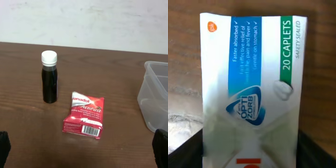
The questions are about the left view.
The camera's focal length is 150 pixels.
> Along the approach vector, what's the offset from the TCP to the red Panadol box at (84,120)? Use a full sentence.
For the fingertips to be even with the red Panadol box at (84,120), the arm must advance 0.141 m.
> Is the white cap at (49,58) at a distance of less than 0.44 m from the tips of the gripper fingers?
yep
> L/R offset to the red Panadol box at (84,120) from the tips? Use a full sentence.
To be in line with the red Panadol box at (84,120), the fingertips should slide 0.013 m right.
